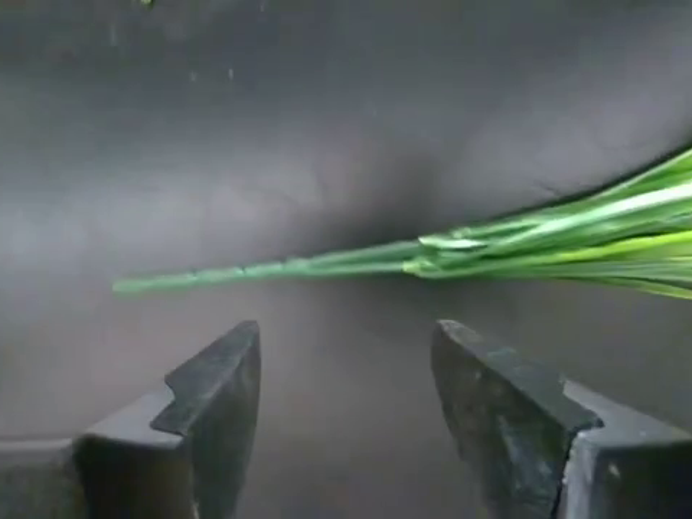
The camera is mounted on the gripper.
Q: Please tell me whether the surface at (645, 39) or the surface at (379, 496) is farther from the camera. Answer in JSON.
A: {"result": "surface at (379, 496)"}
Q: does the surface at (637, 84) exceed 30 centimetres in distance from the camera
Answer in JSON.
A: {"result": false}
Q: Can you tell if the surface at (244, 297) is more than 40 centimetres away from the camera? Answer in JSON.
A: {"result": false}
Q: Tell me how far into the scene the surface at (157, 80) sits, measured from the camera. [cm] Answer in JSON.
A: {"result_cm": 18.3}
Q: Range to the surface at (121, 192), in cm? Answer in JSON.
A: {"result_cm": 19.4}
Q: Less than 40 centimetres from the camera: is that where the surface at (81, 310) is? Answer in JSON.
A: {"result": true}
